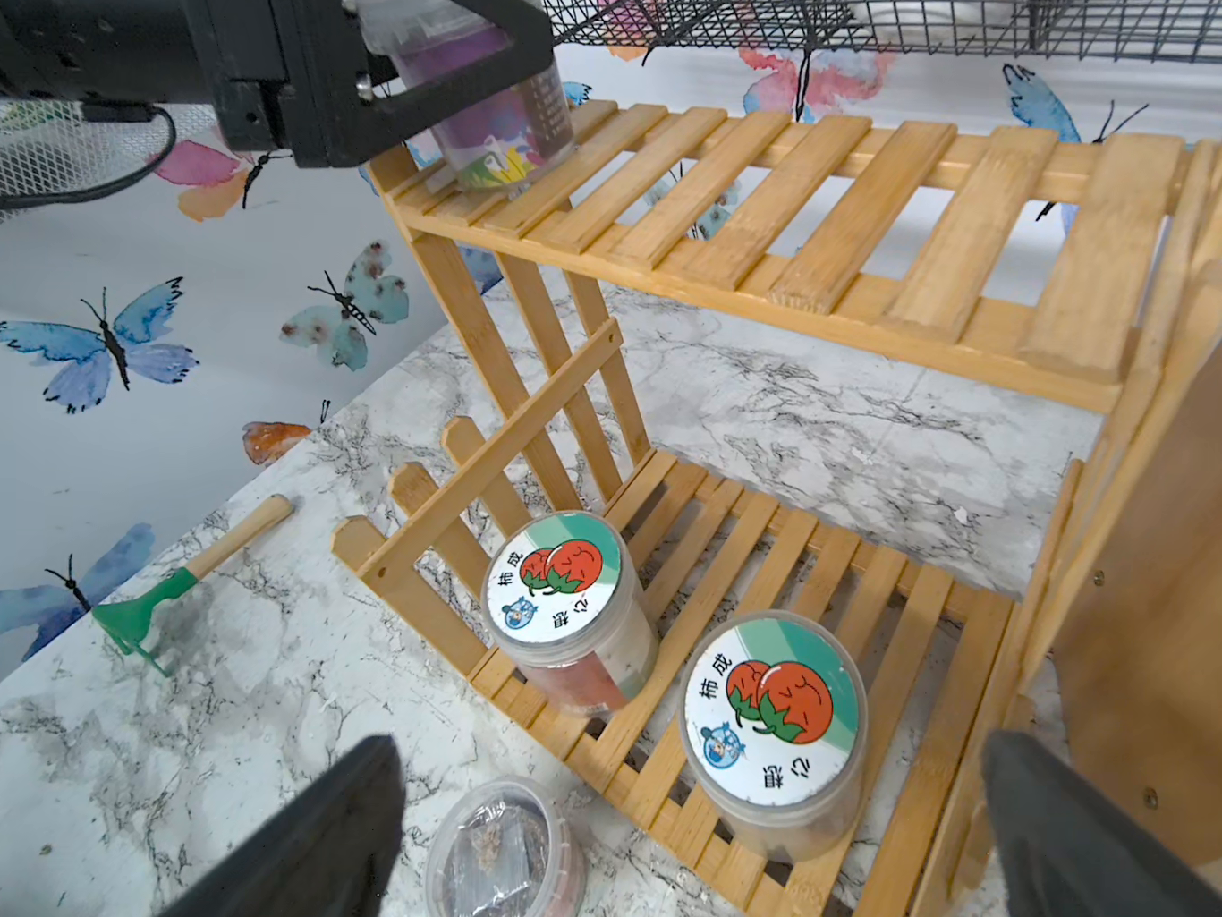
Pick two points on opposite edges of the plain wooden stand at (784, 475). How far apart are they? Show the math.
Actual size ~ 33.3 cm
Edge pixels: (743, 909), (819, 121)
Size in the image = sqrt((819 - 743)**2 + (909 - 121)**2) = 792 px
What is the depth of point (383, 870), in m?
0.093
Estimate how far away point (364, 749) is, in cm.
9.0
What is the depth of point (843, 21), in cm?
30.2
